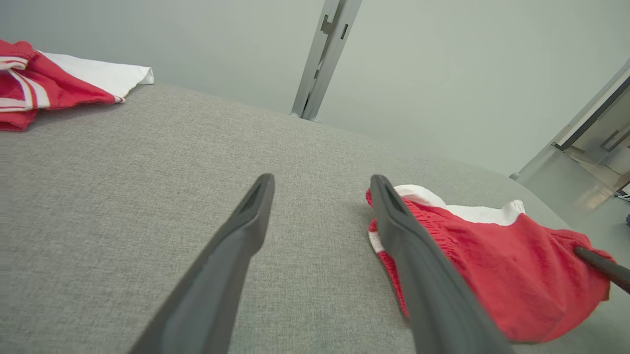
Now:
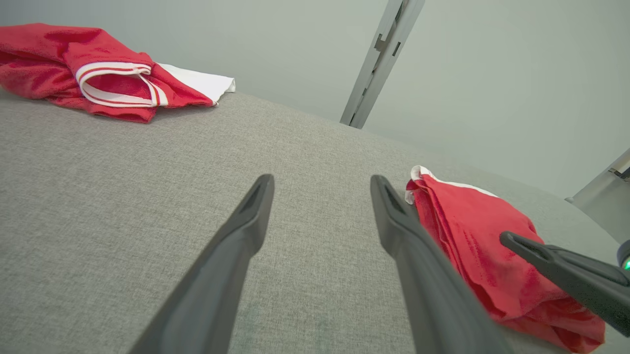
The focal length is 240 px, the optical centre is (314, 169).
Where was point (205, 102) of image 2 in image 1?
[105, 99]
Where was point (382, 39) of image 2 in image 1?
[328, 21]
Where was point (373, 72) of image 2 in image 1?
[323, 55]
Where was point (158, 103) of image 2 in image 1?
[35, 105]
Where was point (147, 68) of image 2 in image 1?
[21, 61]
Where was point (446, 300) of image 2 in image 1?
on the gripper
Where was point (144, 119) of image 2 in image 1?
[17, 127]
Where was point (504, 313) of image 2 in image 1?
hidden
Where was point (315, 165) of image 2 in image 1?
[243, 168]
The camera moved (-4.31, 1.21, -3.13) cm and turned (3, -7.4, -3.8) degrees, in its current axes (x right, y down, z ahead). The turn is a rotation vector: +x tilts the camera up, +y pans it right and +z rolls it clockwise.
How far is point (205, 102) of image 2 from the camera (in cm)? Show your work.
In image 1: (105, 99)
Lens distortion: too large to triangulate
Depth ~ 30.2 cm
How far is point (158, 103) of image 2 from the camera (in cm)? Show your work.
In image 1: (35, 105)
Lens distortion: too large to triangulate
Depth ~ 25.7 cm
